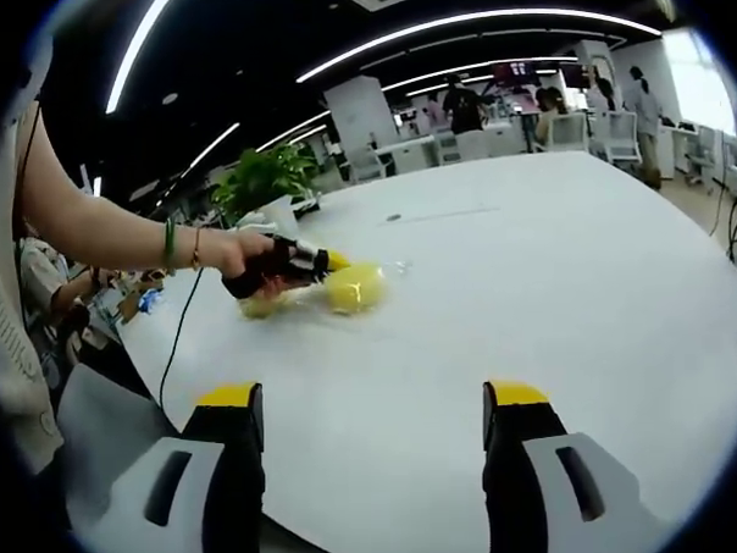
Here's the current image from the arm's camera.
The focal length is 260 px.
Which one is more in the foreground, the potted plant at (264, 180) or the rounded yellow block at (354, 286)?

The rounded yellow block.

